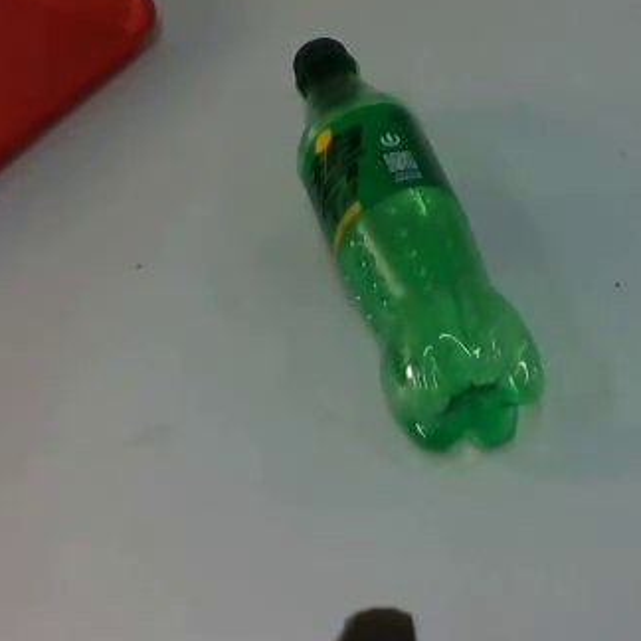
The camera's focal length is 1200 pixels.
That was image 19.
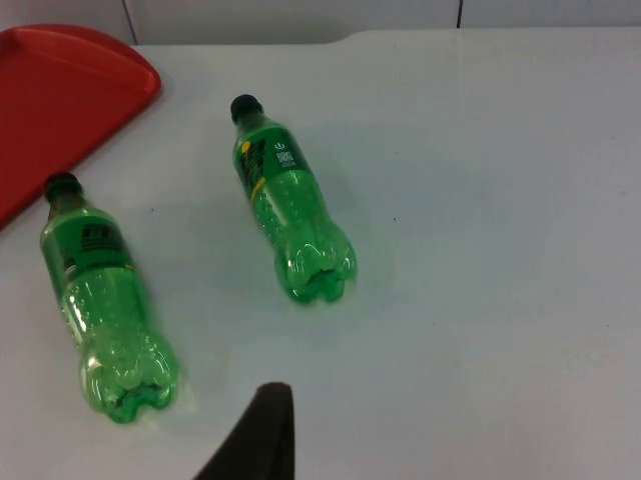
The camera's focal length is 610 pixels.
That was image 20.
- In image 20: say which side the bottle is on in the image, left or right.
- Left.
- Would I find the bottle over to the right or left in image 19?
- Right.
